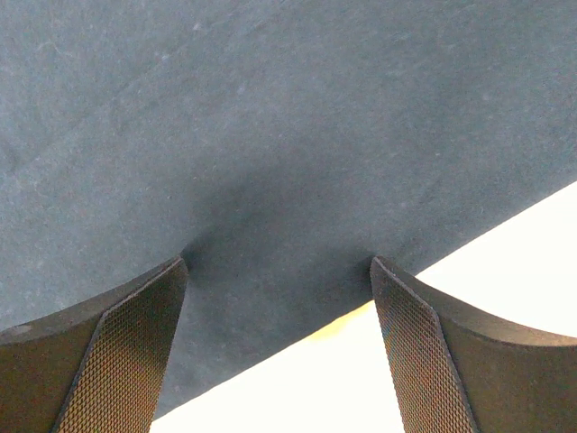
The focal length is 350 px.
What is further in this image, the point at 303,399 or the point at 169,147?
the point at 303,399

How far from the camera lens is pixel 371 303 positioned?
0.527ft

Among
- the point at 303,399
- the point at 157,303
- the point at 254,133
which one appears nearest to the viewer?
the point at 157,303

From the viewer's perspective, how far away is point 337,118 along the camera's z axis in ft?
0.446

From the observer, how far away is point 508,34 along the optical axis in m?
0.123

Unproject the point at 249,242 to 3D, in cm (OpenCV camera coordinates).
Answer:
(-1.8, 0.9, 15.2)

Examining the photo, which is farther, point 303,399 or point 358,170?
point 303,399

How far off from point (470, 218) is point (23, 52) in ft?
0.612

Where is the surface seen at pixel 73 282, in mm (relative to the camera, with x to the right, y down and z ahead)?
(-101, 28, 163)

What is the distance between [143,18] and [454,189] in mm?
134

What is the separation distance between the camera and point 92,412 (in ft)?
0.265

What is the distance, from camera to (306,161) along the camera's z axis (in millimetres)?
141

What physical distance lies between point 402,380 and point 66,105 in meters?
0.160

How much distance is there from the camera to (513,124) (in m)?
0.130

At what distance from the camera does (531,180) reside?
0.449ft

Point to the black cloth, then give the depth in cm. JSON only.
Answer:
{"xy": [270, 135], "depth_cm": 13.9}

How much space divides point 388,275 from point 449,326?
4.7cm

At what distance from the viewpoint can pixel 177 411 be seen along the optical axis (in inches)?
7.26
